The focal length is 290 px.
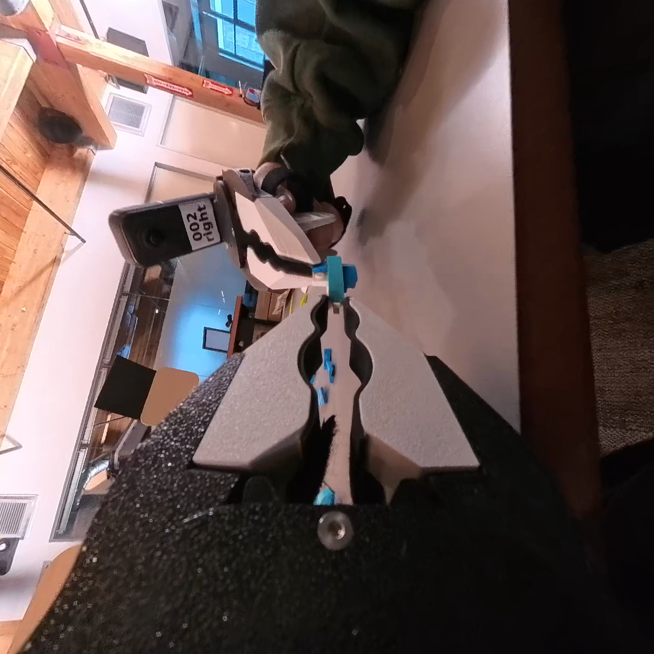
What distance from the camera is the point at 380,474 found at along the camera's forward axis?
71 millimetres

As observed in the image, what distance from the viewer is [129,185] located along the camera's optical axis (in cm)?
395.0

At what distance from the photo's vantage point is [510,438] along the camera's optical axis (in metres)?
0.068

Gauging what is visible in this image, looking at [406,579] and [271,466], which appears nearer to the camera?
[406,579]

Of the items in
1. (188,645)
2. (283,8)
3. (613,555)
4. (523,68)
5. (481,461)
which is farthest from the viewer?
(283,8)

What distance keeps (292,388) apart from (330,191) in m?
0.243

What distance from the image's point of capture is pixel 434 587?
4.3cm

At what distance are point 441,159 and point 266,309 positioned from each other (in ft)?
13.820

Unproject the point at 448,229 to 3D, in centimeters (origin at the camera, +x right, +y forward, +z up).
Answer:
(5.7, 13.6, 4.6)

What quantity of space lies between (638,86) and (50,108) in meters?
5.249

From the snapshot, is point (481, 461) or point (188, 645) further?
point (481, 461)

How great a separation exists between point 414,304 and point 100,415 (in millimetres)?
4556

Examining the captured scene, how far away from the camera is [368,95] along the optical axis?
233mm

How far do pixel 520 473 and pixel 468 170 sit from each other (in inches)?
4.82

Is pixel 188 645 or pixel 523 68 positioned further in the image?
pixel 523 68

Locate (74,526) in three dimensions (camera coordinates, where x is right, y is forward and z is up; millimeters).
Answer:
(-2807, 3300, -2220)

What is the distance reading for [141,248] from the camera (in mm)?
228

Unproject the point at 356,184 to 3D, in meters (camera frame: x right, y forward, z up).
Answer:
(0.031, 0.304, 0.149)

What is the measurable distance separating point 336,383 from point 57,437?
438.6 centimetres

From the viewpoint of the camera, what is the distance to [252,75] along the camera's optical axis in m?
5.007

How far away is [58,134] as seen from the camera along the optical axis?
3.422m

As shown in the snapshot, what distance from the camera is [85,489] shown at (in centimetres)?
355.5

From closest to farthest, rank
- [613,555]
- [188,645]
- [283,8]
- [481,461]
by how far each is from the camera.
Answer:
[188,645] → [481,461] → [613,555] → [283,8]
